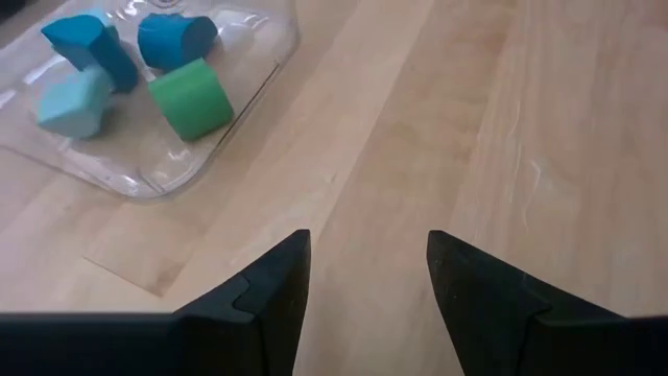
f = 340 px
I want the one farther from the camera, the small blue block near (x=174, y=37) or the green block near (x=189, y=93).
The small blue block.
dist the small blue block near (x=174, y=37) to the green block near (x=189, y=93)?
~5.0 cm.
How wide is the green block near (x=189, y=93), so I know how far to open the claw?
~2.9 cm.
